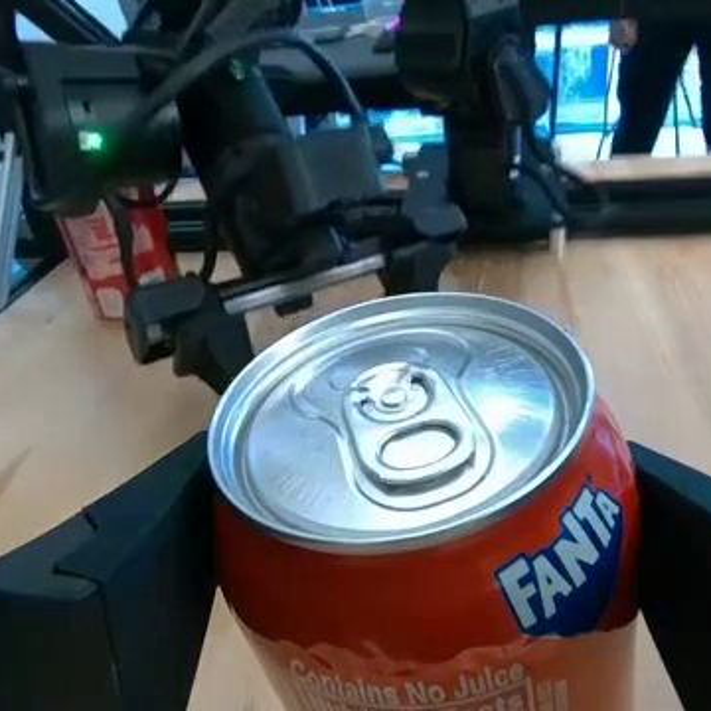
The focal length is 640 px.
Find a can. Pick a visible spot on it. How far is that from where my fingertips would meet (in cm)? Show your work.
Where the fingertips would meet: at (433, 465), depth ≈ 10.9 cm
Can: at (427, 506), depth ≈ 7.2 cm
Ahead = object depth - fingertip depth = 7.2 - 10.9 = -3.7 cm
Right of the fingertips ≈ -0.4 cm
Down from the fingertips ≈ -0.1 cm
Total distance = √(ahead² + right² + down²) = √((-3.7)² + (-0.4)² + (-0.1)²) = 3.7 cm
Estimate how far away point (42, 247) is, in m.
0.542
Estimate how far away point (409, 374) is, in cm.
9.2
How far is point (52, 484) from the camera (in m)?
0.317
